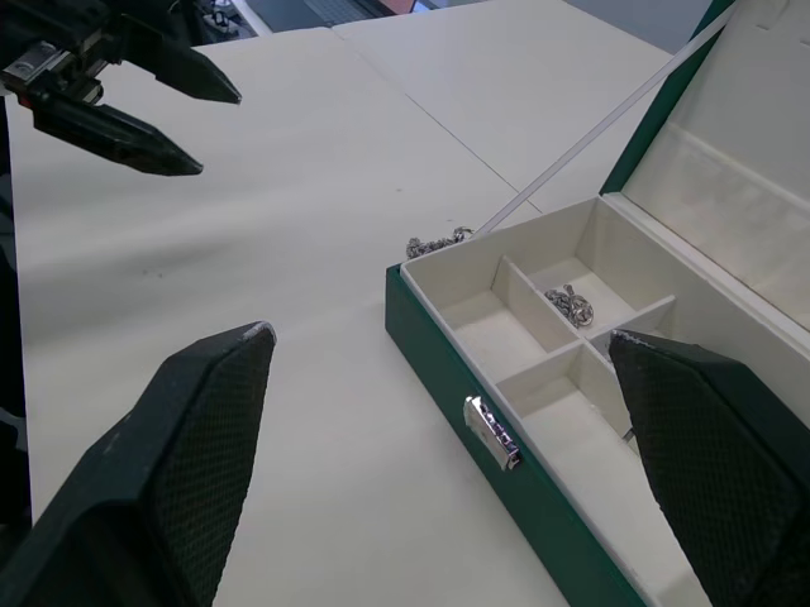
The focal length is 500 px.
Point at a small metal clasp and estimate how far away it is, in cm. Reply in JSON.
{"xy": [479, 417], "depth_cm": 23.1}
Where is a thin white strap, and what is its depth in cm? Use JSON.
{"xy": [715, 25], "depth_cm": 27.2}
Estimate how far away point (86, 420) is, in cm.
27.9
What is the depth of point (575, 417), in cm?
28.7
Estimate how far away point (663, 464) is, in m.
0.083
